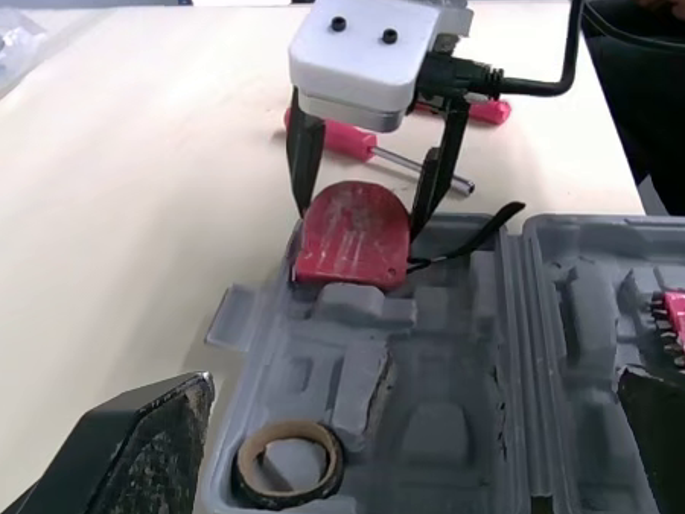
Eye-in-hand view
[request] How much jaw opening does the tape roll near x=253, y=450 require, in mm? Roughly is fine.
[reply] ~41mm
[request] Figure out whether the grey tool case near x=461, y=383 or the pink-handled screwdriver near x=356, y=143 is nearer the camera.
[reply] the grey tool case
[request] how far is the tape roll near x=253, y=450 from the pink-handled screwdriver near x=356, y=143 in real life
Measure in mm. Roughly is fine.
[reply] ~266mm
